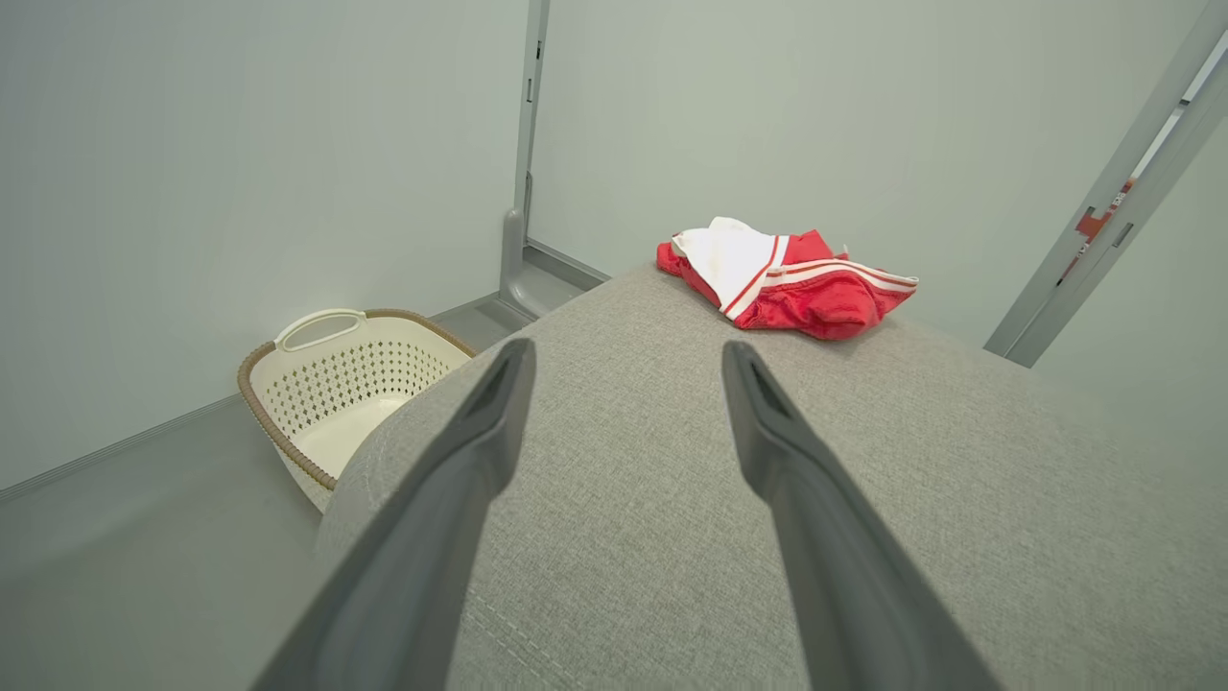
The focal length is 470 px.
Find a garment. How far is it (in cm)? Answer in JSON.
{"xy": [773, 279], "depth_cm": 39.1}
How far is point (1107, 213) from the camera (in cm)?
59.6
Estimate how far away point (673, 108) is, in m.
0.87
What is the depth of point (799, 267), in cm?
40.0
